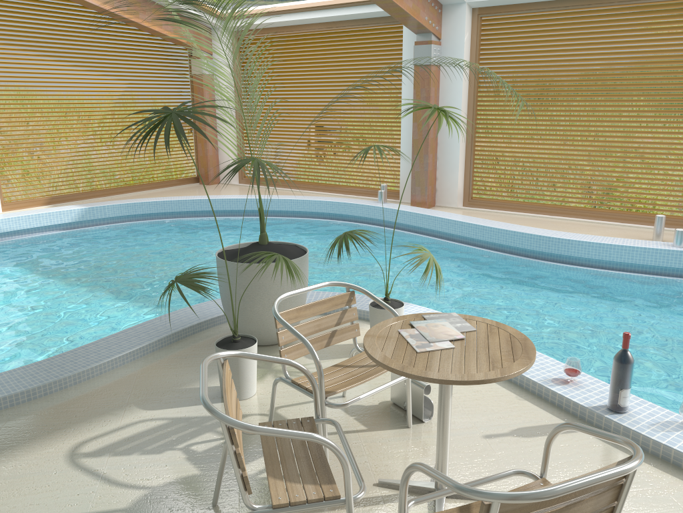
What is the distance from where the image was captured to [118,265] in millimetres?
7258

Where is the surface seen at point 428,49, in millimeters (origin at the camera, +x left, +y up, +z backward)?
(-1300, 3094, -8837)

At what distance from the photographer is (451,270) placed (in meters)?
6.96

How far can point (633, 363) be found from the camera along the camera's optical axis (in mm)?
3069

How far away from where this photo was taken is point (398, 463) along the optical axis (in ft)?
9.35

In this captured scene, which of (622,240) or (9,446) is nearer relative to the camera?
(9,446)

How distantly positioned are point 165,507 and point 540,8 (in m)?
8.17

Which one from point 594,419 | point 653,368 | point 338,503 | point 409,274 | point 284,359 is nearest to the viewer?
point 338,503

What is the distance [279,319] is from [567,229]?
20.1ft

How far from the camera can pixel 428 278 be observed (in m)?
6.65

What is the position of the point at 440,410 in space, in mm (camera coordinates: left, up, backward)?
(-421, -653, -2512)

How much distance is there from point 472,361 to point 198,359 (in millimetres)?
2295

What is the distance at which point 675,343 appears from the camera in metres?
4.86

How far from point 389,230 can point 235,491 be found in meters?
6.77

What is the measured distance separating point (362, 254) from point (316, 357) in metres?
5.10

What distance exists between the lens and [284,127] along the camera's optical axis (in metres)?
11.8

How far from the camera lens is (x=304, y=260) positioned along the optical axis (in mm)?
4133

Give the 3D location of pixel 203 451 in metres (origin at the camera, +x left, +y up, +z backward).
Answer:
(0.69, -0.97, -2.96)

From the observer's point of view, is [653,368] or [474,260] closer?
[653,368]

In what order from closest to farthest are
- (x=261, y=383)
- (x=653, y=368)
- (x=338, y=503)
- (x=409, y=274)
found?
1. (x=338, y=503)
2. (x=261, y=383)
3. (x=653, y=368)
4. (x=409, y=274)

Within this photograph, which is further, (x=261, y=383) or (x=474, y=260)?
(x=474, y=260)

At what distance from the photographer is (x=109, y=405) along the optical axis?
3.40 m

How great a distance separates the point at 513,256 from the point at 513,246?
13 cm
